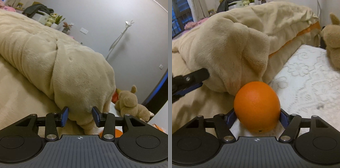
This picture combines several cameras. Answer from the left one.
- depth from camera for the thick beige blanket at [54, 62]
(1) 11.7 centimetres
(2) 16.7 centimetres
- (2) 16.7 centimetres
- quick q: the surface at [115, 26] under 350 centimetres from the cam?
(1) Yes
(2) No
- (1) Yes
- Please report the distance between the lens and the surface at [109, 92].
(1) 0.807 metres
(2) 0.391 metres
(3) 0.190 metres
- (3) 0.190 metres
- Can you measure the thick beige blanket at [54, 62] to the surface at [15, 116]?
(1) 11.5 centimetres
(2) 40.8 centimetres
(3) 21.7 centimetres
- (1) 11.5 centimetres
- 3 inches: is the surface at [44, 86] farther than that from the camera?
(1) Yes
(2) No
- (1) Yes
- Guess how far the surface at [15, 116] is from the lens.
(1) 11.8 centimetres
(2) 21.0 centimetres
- (1) 11.8 centimetres
